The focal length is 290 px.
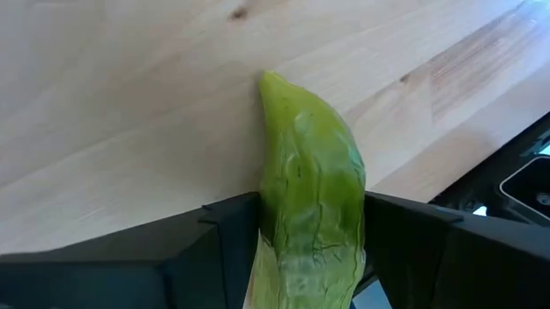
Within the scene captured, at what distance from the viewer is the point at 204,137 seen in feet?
0.312

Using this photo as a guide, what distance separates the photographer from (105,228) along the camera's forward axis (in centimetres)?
9.5

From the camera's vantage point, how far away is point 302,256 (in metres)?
0.088

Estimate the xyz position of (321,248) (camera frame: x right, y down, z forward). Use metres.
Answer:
(0.014, 0.029, 0.088)

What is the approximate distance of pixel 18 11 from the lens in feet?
0.201

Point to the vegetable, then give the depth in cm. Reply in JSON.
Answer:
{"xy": [307, 189], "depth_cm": 8.6}

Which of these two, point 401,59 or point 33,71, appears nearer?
point 33,71

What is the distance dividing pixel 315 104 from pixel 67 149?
0.072 meters

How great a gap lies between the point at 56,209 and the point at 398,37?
0.134 m

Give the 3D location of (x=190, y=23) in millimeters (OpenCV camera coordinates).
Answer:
(-23, -35, 77)

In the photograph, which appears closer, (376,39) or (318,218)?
(318,218)

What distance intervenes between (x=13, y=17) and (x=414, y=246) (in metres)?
0.102

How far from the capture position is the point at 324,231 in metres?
0.087

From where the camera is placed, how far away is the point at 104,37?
70 mm

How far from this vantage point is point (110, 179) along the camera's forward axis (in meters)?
0.088

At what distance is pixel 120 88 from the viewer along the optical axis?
0.077 m

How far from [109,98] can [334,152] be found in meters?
0.065
